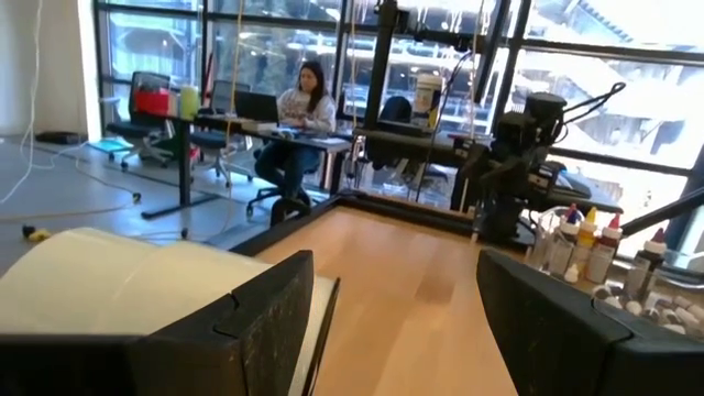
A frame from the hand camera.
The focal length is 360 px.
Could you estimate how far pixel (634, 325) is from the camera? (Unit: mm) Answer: 60 mm
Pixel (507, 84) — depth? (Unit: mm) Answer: 3198 mm
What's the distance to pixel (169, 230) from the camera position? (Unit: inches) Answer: 100 in
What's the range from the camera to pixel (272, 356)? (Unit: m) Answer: 0.07 m
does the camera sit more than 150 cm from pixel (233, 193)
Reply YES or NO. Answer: YES
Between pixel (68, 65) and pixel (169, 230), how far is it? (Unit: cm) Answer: 299 cm
